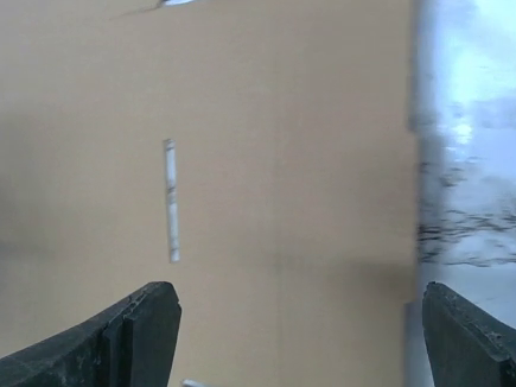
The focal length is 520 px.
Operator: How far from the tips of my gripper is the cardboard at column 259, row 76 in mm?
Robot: 109
